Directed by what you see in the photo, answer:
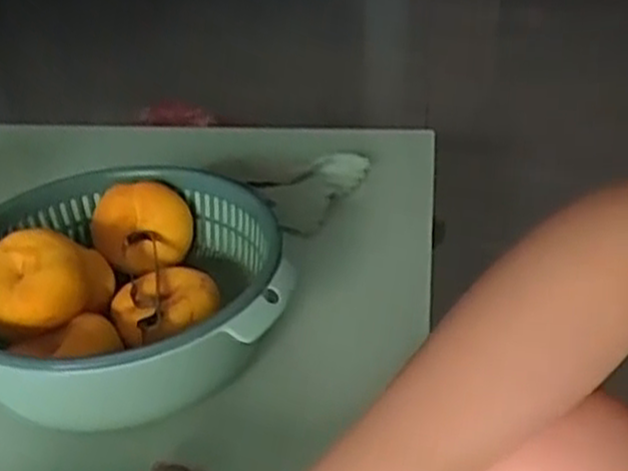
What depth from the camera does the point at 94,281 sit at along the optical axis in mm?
566

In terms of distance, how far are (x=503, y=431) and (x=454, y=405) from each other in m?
0.03

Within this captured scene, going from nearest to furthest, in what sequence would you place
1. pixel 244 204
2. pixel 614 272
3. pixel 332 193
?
pixel 614 272 → pixel 244 204 → pixel 332 193

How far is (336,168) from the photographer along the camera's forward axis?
0.76 meters

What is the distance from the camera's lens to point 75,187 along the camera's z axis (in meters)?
0.62

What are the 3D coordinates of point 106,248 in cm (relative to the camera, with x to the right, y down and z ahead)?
(-16.0, 1.0, 60.5)

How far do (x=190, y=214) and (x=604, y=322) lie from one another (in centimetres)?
36.0

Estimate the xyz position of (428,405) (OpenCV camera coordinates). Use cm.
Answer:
(5.0, 7.4, 34.4)

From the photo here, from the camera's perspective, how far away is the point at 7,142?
91.1 centimetres

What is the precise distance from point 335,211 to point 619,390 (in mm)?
353

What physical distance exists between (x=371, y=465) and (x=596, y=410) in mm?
106

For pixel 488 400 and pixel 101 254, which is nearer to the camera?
pixel 488 400

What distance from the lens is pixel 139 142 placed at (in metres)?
0.88

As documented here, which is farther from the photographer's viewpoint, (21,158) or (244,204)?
(21,158)

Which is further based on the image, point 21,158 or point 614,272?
point 21,158

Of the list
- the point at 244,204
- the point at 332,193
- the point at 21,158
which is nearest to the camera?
the point at 244,204

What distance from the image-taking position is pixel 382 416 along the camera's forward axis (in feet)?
1.15

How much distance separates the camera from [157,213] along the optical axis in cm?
60.4

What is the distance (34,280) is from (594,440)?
1.132 ft

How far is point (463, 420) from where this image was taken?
34.5cm

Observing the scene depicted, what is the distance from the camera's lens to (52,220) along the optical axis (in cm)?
62.6

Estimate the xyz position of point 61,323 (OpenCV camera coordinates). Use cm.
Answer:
(-16.3, 5.7, 50.8)

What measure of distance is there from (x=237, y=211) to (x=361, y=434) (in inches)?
11.41
